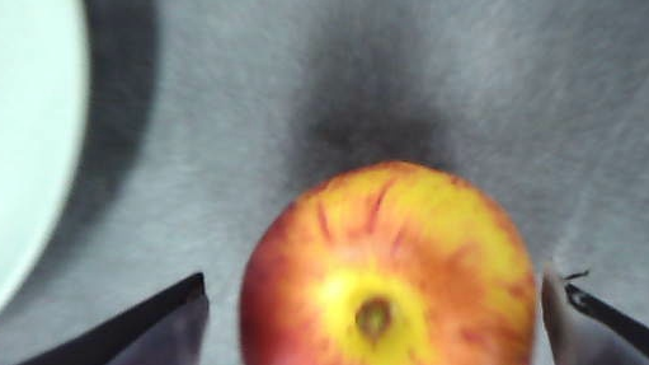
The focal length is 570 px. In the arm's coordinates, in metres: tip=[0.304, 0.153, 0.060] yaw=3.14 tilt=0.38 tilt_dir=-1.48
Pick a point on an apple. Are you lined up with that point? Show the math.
Apple: pixel (388, 295)
Where the gripper would land: (379, 289)
Offset right in the image ≈ 0.002 m
Offset up in the image ≈ 0.001 m
Image right, in the arm's axes = (cos(yaw), sin(yaw)) = (cos(3.14), sin(3.14)) = (-1.000, 0.002)
Image up, in the arm's axes = (-sin(yaw), cos(yaw)) = (-0.002, -1.000)
Move = offset right × image right + offset up × image up = 0.002 × (-1.000, 0.002) + 0.001 × (-0.002, -1.000) = (-0.002, -0.001) m
Target = tip + move = (0.304, 0.153) + (-0.002, -0.001) = (0.302, 0.152) m
Length of the move = √((-0.002)² + (-0.001)²) = 0.002 m
Lined up (within 0.02 m)? 0.002 < 0.02, so yes
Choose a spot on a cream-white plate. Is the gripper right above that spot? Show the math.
Cream-white plate: pixel (23, 28)
Where the gripper would land: (379, 289)
Offset right in the image ≈ -0.111 m
Offset up in the image ≈ 0.072 m
Image right, in the arm's axes = (cos(yaw), sin(yaw)) = (cos(3.14), sin(3.14)) = (-1.000, 0.002)
Image up, in the arm's axes = (-sin(yaw), cos(yaw)) = (-0.002, -1.000)
Move = offset right × image right + offset up × image up = -0.111 × (-1.000, 0.002) + 0.072 × (-0.002, -1.000) = (0.111, -0.072) m
Target = tip + move = (0.304, 0.153) + (0.111, -0.072) = (0.415, 0.081) m
Length of the move = √(0.111² + (-0.072)²) = 0.132 m
Lined up (within 0.02 m)? 0.132 ≥ 0.02, so no
